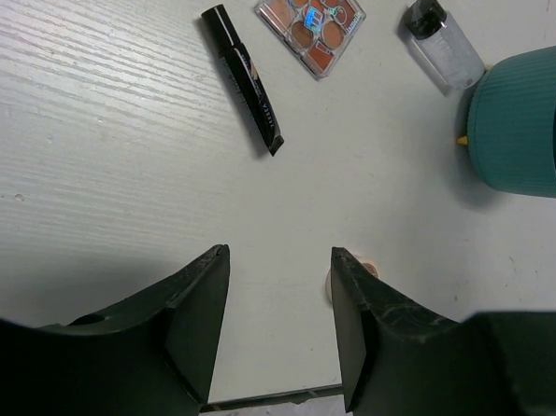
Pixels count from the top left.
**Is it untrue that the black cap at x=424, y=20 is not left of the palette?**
no

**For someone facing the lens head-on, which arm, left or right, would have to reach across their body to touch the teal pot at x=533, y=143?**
right

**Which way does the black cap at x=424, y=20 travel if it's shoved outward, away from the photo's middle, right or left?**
right

